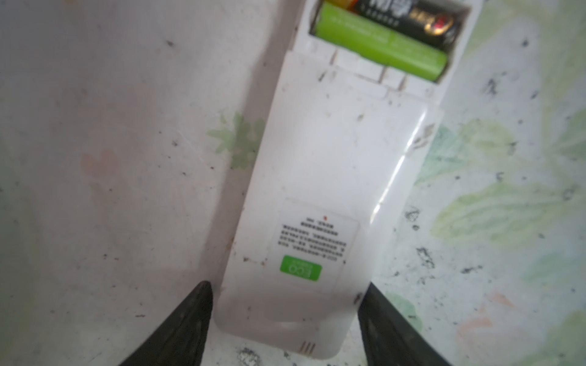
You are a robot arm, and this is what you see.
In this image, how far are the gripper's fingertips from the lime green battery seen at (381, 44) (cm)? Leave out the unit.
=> 9.9
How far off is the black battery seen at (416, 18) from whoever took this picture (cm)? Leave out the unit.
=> 6.6
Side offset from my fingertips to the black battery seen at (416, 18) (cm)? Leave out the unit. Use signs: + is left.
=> -4.3
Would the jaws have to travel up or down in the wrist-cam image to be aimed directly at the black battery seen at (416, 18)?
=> up
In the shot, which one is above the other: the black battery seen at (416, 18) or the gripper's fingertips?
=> the black battery seen at (416, 18)
